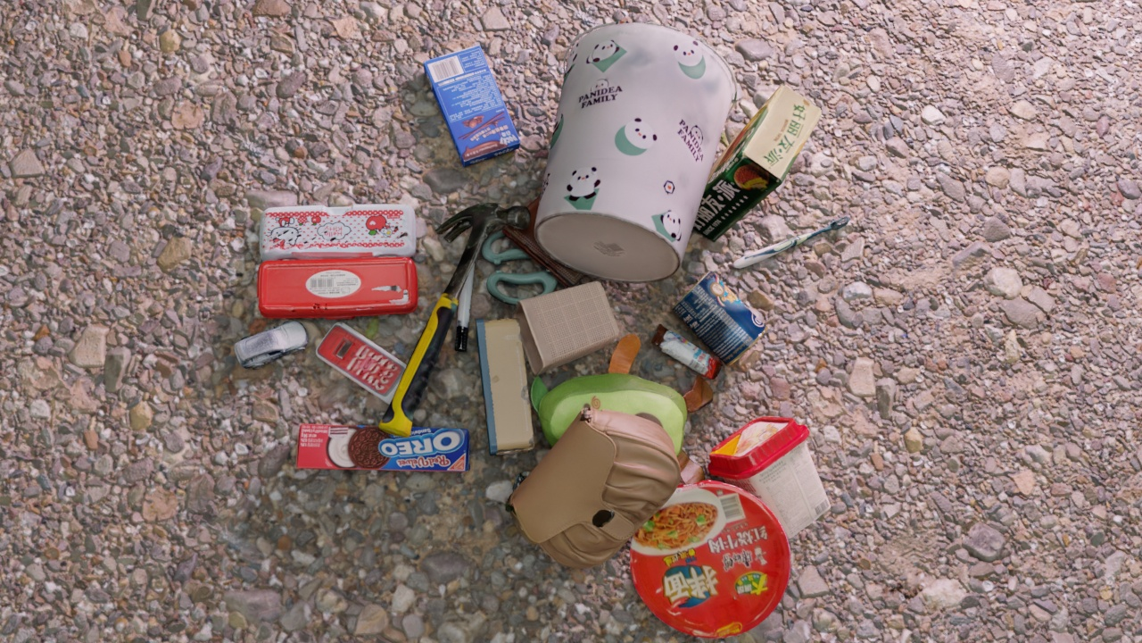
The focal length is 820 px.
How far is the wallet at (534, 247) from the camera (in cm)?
109.7
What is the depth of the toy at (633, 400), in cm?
103.7
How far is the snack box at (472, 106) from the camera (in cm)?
113.5
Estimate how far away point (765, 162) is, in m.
1.018
